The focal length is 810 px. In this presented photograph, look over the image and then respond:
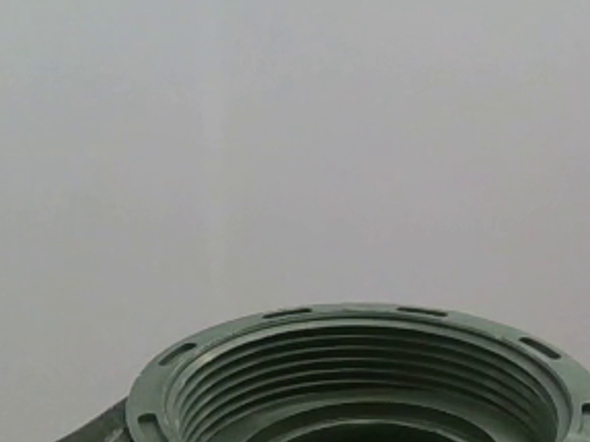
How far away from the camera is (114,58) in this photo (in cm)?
56.9

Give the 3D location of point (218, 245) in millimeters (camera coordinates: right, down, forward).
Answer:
(-52, 18, 577)

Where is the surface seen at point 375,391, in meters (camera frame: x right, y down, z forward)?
(0.015, 0.031, 0.143)

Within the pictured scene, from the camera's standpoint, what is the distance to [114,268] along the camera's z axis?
0.573 meters

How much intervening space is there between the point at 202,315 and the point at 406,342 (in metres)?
0.445

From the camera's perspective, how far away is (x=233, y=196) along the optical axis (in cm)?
57.7

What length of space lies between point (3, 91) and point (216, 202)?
15.7 centimetres

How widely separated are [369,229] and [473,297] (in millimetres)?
93

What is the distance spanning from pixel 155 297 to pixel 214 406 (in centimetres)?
45.1

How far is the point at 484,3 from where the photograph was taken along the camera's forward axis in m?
0.577

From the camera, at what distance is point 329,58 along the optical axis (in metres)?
0.575

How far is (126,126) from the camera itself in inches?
22.50

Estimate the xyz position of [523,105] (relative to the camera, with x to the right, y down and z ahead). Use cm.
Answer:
(16.6, -8.4, 58.2)

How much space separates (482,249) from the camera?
1.923ft

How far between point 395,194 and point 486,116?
8.7 centimetres

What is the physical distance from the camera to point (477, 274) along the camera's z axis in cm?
58.7

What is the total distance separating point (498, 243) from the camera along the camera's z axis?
586 millimetres

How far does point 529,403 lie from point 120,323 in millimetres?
475
